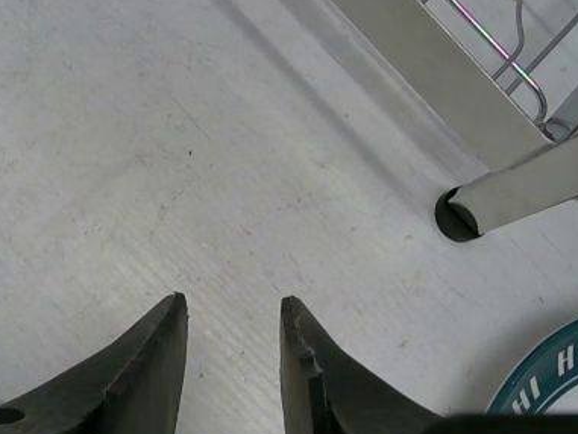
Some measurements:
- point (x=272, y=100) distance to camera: 24.9 cm
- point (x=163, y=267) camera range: 22.0 cm
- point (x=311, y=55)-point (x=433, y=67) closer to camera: point (x=433, y=67)
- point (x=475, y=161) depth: 27.0 cm
